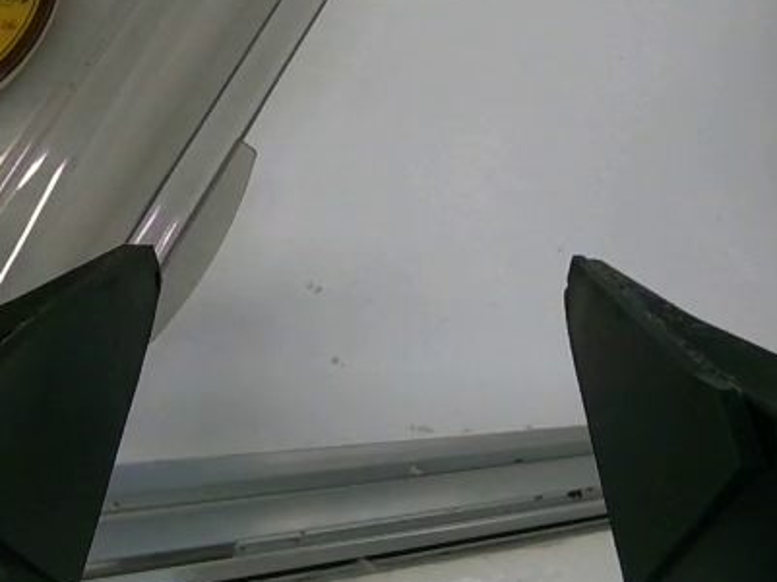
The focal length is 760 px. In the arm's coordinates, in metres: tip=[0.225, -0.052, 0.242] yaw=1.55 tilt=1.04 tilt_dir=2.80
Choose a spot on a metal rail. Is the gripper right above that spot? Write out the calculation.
Metal rail: at (349, 505)
Going straight down, the gripper lands at: (185, 255)
Error right in the image ≈ 0.112 m
Error up in the image ≈ -0.134 m
Image right, in the arm's axes = (cos(yaw), sin(yaw)) = (cos(1.55), sin(1.55)) = (0.021, 1.000)
Image up, in the arm's axes = (-sin(yaw), cos(yaw)) = (-1.000, 0.021)
Move = error right × image right + error up × image up = 0.112 × (0.021, 1.000) + (-0.134) × (-1.000, 0.021) = (0.136, 0.109) m
Target = tip + move = (0.225, -0.052) + (0.136, 0.109) = (0.361, 0.057) m
Length of the move = √(0.136² + 0.109²) = 0.174 m
Lined up (within 0.02 m)? 0.174 ≥ 0.02, so no
